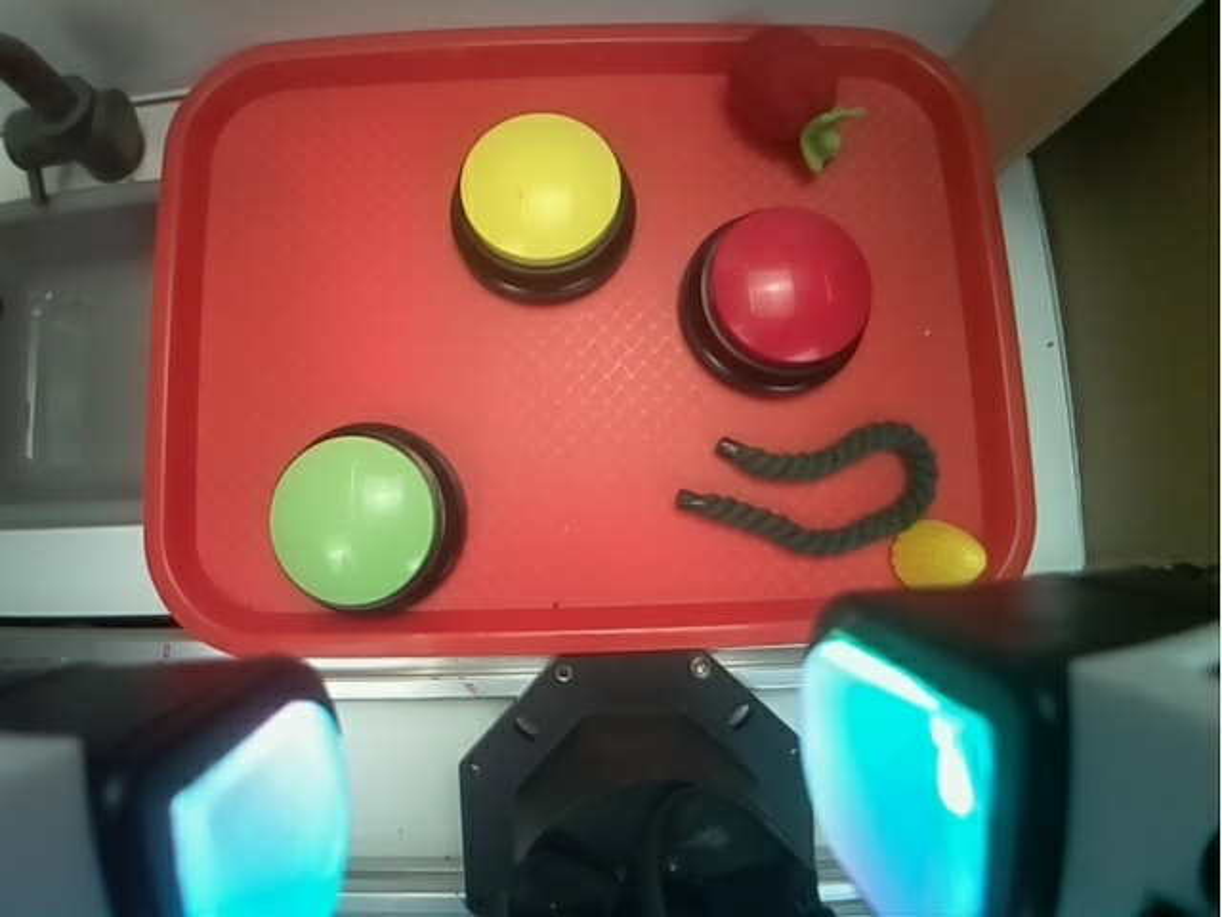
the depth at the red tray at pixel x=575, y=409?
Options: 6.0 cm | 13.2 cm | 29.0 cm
29.0 cm
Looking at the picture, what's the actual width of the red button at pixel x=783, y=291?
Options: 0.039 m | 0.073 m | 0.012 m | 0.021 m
0.073 m
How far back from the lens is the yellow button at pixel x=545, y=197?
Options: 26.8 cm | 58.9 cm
26.8 cm
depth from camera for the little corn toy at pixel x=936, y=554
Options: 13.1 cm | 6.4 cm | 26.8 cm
26.8 cm
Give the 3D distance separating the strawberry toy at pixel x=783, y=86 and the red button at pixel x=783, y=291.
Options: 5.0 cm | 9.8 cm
9.8 cm
